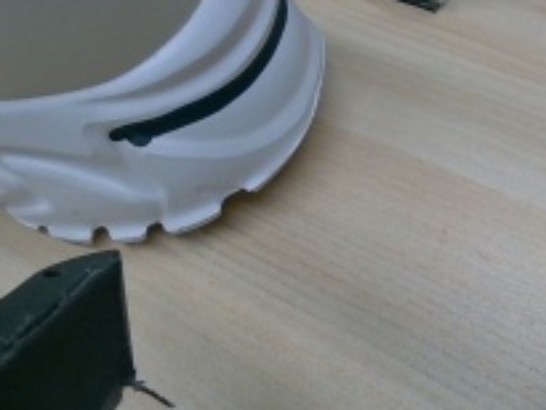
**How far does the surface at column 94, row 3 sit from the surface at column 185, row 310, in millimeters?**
64

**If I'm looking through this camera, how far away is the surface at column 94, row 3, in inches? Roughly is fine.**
4

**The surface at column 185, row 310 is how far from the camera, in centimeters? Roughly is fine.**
13

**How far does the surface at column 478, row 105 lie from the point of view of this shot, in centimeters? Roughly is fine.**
15

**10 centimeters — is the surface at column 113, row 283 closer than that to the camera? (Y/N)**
Y

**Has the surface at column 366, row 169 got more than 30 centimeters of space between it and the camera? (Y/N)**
N

